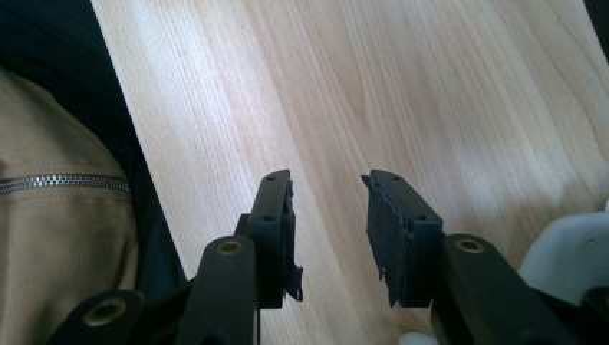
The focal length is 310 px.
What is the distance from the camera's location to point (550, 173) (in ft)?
0.52

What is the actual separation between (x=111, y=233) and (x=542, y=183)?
0.870 ft

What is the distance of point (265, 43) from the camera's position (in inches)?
6.75

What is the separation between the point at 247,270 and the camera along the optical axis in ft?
0.20

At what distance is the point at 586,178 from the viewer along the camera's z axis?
15.8 centimetres

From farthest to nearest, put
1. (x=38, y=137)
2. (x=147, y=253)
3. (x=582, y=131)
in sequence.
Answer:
(x=147, y=253) → (x=38, y=137) → (x=582, y=131)

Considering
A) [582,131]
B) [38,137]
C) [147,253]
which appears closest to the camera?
[582,131]

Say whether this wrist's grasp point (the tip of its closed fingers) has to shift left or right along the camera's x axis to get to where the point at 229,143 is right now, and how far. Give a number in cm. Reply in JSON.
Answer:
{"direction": "left", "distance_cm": 5.0}

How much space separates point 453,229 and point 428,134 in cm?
5.1

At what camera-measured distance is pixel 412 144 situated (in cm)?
16.5

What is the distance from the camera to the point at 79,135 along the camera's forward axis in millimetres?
238

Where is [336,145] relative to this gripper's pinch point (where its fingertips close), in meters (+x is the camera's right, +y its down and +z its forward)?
(0.009, -0.021, 0.055)

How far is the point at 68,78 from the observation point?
25.6cm

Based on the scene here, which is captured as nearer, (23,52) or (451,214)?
(451,214)

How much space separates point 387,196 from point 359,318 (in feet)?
0.35

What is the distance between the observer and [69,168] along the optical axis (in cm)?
20.6

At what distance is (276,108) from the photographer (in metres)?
0.17

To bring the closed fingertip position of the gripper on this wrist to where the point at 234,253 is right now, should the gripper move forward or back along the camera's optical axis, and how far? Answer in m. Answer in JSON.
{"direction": "back", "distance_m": 0.045}

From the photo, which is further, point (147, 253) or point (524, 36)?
point (147, 253)

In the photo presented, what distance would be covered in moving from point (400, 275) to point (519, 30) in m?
0.16

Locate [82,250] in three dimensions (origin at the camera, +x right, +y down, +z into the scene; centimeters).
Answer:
(-14.2, 5.0, 19.9)

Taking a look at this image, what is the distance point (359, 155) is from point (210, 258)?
115mm

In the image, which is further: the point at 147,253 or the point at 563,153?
the point at 147,253

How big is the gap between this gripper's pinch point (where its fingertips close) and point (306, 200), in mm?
57

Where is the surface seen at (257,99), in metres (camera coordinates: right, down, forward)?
(-0.025, -0.040, 0.171)

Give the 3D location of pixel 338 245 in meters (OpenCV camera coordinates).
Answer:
(0.018, 0.039, 0.166)

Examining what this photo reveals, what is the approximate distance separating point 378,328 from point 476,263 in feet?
0.39
